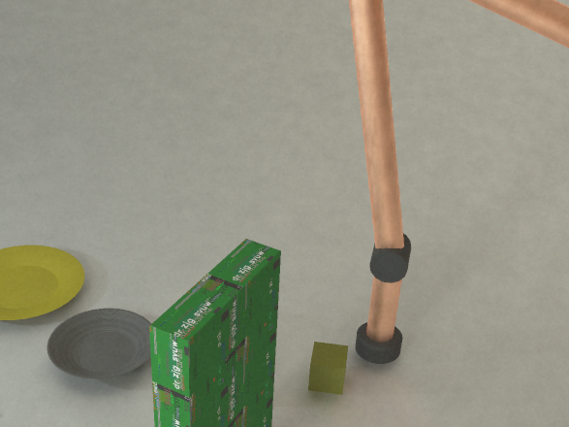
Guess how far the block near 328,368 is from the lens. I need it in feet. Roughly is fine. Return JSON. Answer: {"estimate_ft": 4}
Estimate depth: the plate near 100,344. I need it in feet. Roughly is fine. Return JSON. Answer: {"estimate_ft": 4}
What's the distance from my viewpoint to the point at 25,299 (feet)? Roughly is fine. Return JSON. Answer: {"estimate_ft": 5}
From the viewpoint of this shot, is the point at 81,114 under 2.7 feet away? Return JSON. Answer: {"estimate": false}
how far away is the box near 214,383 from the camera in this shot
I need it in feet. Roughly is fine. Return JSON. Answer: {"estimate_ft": 3}
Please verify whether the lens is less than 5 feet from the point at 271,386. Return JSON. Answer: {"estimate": true}
